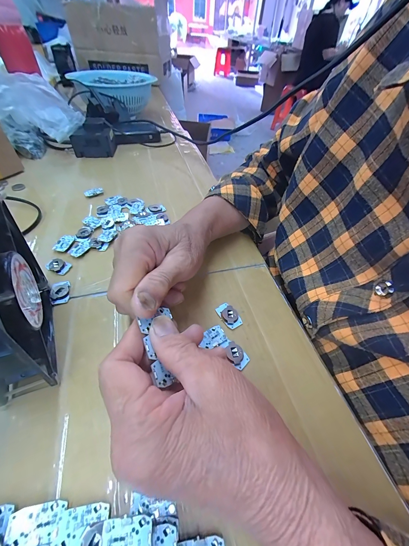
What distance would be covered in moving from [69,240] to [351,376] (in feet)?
1.16

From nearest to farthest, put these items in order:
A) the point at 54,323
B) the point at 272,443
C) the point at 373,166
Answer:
the point at 272,443 → the point at 373,166 → the point at 54,323

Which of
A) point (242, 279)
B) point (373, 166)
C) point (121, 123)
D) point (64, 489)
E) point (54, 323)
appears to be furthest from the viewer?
point (121, 123)

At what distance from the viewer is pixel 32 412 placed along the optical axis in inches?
7.04

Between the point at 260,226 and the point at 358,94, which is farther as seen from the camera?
the point at 260,226

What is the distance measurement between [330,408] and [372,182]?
0.19 metres

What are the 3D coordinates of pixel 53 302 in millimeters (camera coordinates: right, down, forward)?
(-160, 31, 240)

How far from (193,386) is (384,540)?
10.7 centimetres

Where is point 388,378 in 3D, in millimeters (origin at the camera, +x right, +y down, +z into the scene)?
(144, 83, 178)

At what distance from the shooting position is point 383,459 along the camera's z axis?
17.9cm

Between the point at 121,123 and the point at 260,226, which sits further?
the point at 121,123

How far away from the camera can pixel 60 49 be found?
2.579 feet

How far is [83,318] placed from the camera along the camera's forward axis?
23.5cm

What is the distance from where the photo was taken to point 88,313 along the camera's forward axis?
9.43 inches

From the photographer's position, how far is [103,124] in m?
0.47

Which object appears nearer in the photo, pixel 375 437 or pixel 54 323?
pixel 375 437

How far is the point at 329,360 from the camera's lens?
0.754 ft

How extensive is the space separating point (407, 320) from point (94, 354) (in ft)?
0.86

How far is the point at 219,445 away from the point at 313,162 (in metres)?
0.26

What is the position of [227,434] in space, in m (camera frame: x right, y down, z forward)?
(0.010, 0.072, 0.102)

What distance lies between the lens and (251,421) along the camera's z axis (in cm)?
10.8

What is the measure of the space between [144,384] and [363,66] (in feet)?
0.95

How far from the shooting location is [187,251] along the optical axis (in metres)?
0.19
